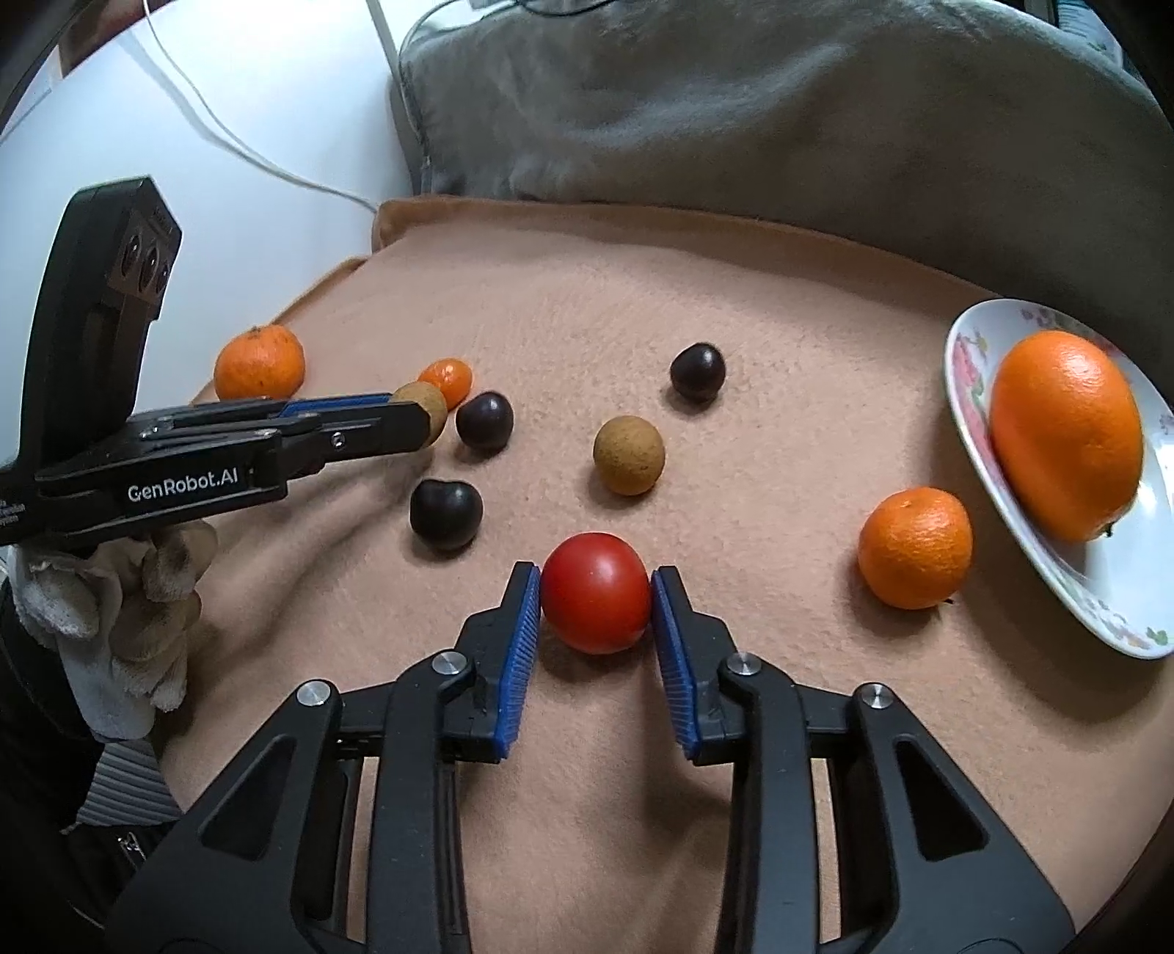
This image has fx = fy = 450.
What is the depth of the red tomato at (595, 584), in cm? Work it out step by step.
Real size ~ 3.2 cm
Edge pixels: (595, 533), (595, 654)
Apparent size = 654 - 533 = 121 px
Depth = focal length * real size / apparent size = 450 * 3.2 / 121 = 11.9 cm
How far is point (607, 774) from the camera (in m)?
0.101
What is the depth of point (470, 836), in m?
0.093
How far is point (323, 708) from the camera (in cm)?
6.0
